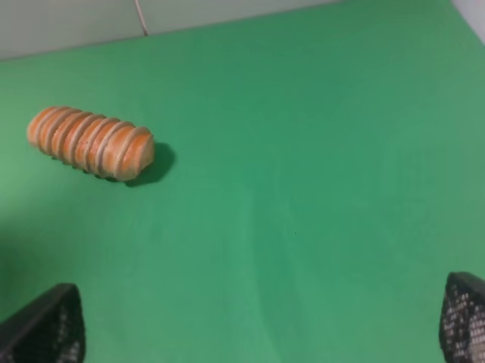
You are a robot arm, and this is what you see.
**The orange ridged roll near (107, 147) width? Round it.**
2 inches.

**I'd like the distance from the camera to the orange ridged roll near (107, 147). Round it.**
17 inches.

